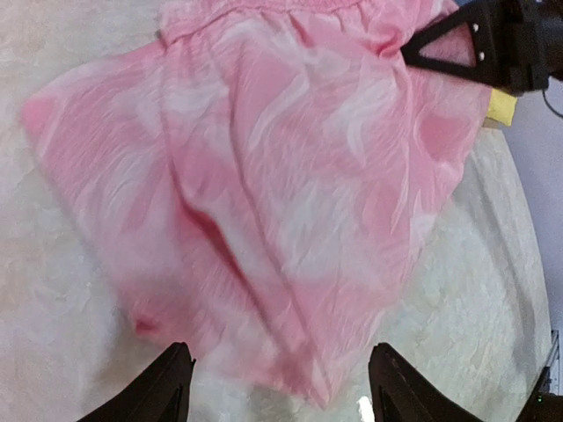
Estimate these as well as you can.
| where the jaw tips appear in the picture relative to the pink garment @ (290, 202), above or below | below |
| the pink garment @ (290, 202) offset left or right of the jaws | right 5 mm |
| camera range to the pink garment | 159 mm |
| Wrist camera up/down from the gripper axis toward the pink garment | up |
